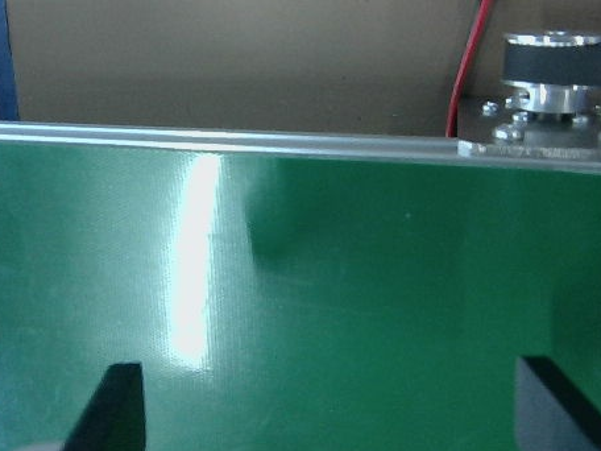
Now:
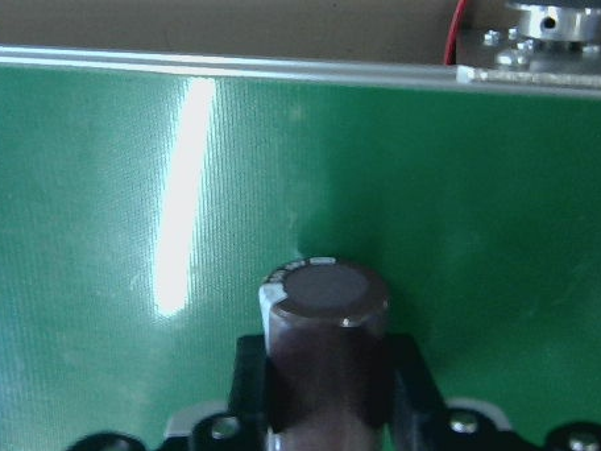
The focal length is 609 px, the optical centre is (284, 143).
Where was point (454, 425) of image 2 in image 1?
on the gripper
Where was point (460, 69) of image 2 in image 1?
[461, 143]
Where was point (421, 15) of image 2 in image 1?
[424, 85]
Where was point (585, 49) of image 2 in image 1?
[575, 120]
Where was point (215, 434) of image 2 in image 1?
on the gripper
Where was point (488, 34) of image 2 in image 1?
[486, 106]
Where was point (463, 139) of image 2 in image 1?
[466, 206]
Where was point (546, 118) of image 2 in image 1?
[540, 187]
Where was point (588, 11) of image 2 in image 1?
[575, 87]
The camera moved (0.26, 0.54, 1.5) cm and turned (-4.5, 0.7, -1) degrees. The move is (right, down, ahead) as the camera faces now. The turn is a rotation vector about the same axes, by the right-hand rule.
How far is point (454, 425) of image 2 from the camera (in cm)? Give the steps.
Same point in image 1: it moves with the camera, so can't triangulate
Depth ≈ 11.1 cm
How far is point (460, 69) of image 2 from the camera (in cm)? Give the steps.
Same point in image 1: (461, 143)
Lens distortion: small
Without the rotation = (461, 143) rotated by (4.5, -0.7, 1) degrees = (454, 98)
Shift in y = 98 - 69 = 29 px
Pixels from centre = 98 - 143 = -45 px
Depth = (focal length × move down - pixels from centre × move ahead) / shift = (609 × 0.54 - (-45) × 1.5) / 29 = (328.86 - (-67.5)) / 29 = 396.36 / 29 = 13.7 cm
